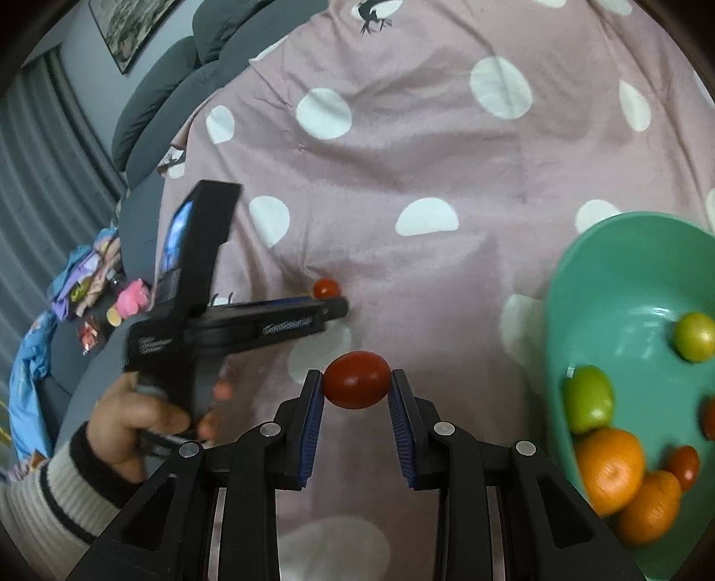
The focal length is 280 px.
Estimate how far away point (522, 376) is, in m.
0.122
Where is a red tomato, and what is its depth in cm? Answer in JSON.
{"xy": [356, 380], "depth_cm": 11.1}
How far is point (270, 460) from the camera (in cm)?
7.0
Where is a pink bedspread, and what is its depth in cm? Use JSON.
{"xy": [425, 157], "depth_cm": 26.1}
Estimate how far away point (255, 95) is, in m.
0.278
